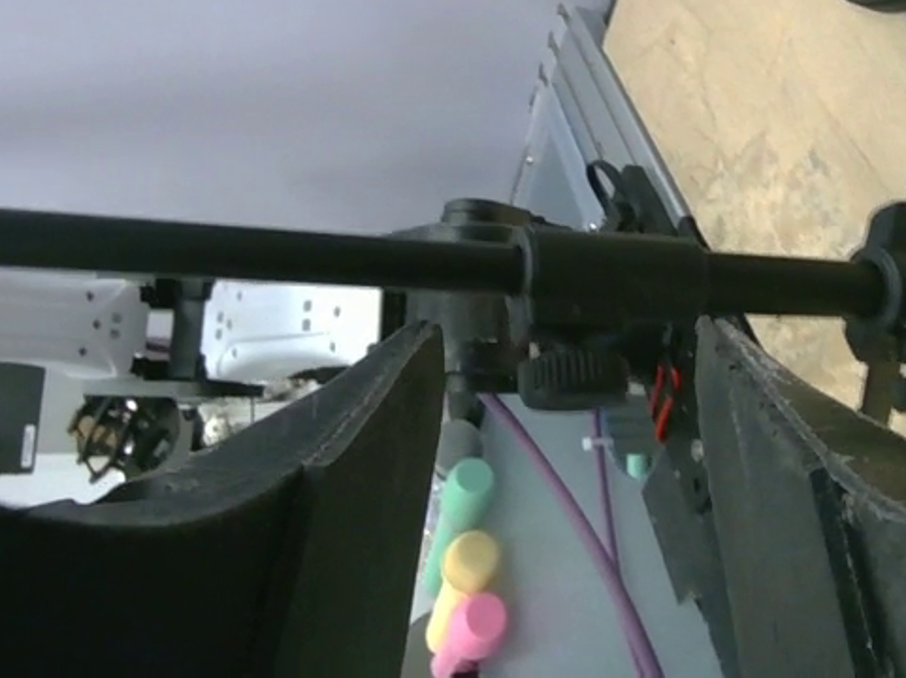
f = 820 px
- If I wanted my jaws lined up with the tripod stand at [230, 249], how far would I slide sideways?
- 0.063 metres to the left
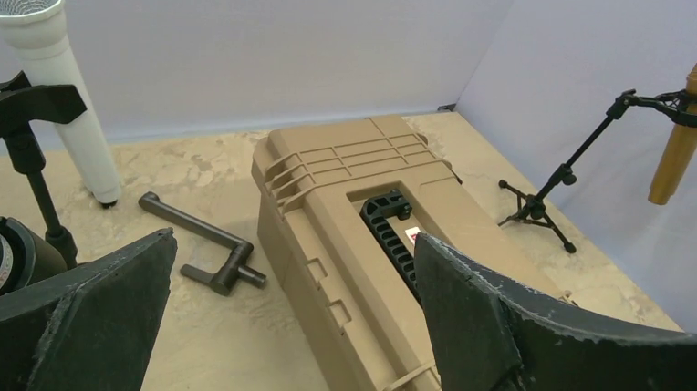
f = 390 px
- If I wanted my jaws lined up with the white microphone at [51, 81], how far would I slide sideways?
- 0.183 metres to the left
